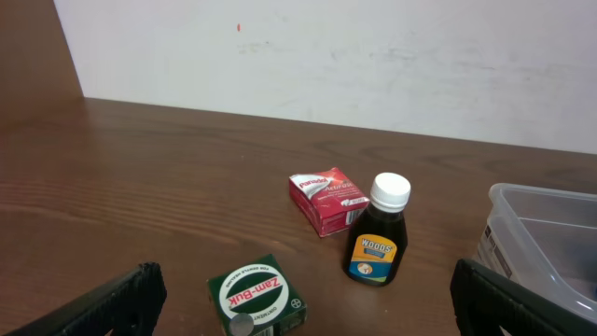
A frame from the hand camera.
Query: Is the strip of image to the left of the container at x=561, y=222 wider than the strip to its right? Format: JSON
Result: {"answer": "yes"}
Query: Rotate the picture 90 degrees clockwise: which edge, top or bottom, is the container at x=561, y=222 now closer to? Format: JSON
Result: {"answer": "bottom"}
